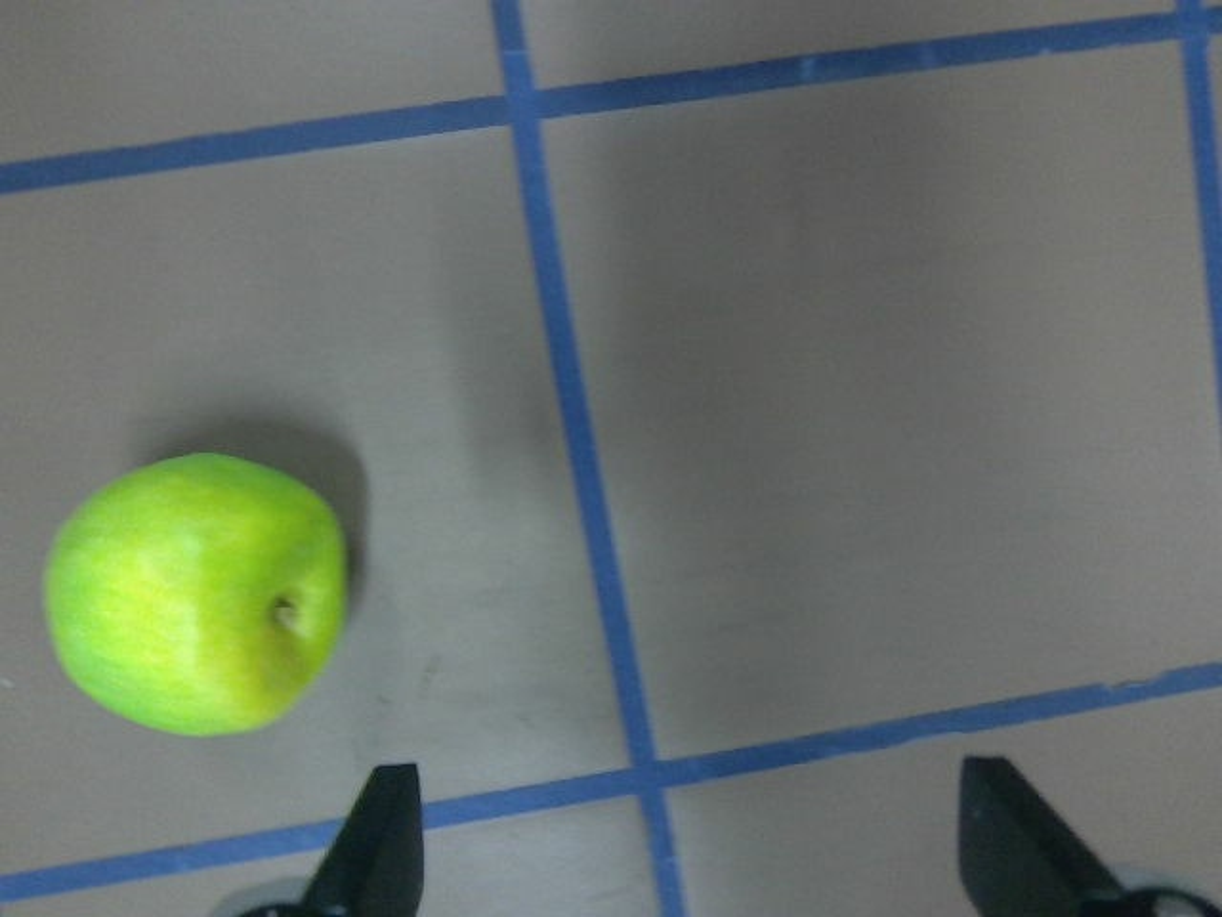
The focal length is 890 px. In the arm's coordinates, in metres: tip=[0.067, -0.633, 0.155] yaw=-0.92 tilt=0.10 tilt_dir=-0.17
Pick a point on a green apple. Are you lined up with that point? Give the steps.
Green apple: pixel (193, 583)
Spot straight below the gripper: (623, 602)
Offset right in the picture ≈ -0.116 m
Offset up in the picture ≈ 0.026 m
Picture right, in the arm's axes = (cos(yaw), sin(yaw)) = (cos(-0.92), sin(-0.92)) = (0.606, -0.796)
Picture up, in the arm's axes = (-sin(yaw), cos(yaw)) = (0.796, 0.606)
Move = offset right · picture right + offset up · picture up = -0.116 · (0.606, -0.796) + 0.026 · (0.796, 0.606) = (-0.050, 0.108) m
Goal = tip + move = (0.067, -0.633) + (-0.050, 0.108) = (0.017, -0.525) m
Distance to move = √((-0.050)² + 0.108²) = 0.119 m
Lined up (within 0.02 m)? 0.119 ≥ 0.02, so no
